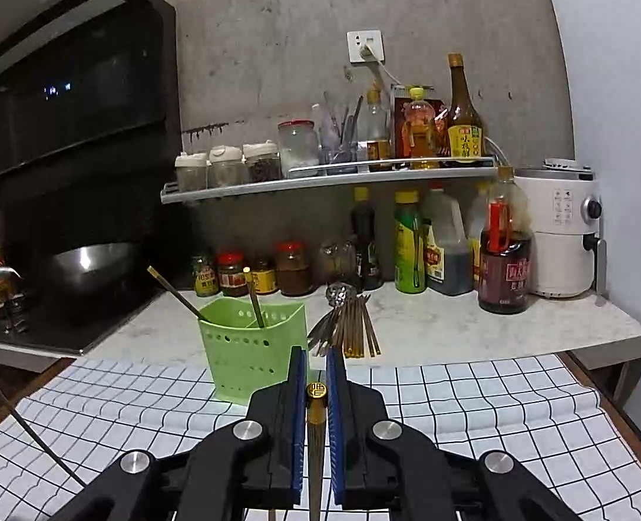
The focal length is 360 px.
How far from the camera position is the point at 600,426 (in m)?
0.316

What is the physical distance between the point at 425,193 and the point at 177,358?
65.7 cm

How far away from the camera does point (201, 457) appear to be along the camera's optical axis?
0.066 meters

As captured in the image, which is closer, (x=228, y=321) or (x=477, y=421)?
(x=477, y=421)

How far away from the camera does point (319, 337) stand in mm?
662

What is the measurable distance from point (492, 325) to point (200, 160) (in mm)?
751

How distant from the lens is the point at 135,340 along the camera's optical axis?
2.342 ft

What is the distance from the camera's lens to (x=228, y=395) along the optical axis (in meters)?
0.486

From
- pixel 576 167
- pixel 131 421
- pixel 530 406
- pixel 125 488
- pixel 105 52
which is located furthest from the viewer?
pixel 105 52

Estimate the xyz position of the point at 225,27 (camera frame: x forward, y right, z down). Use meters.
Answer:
(0.812, -0.252, -0.632)

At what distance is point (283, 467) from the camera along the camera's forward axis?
6.8 centimetres

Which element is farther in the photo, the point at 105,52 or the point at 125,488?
the point at 105,52

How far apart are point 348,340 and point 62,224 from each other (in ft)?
3.302

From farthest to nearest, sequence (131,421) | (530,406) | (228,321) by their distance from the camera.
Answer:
(228,321) > (131,421) > (530,406)

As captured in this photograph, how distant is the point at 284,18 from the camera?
79.3 cm

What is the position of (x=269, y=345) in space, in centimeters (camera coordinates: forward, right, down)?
(43.5, -6.3, 10.5)

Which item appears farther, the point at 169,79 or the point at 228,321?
the point at 169,79

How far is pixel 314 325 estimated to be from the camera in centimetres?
70.7

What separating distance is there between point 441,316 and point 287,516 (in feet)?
1.708

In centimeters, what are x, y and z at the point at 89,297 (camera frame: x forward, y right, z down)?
(79.1, -59.0, 9.3)

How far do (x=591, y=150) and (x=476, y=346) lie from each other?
0.595 metres

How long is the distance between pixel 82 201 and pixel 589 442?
1.305 m

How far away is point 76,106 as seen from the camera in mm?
842
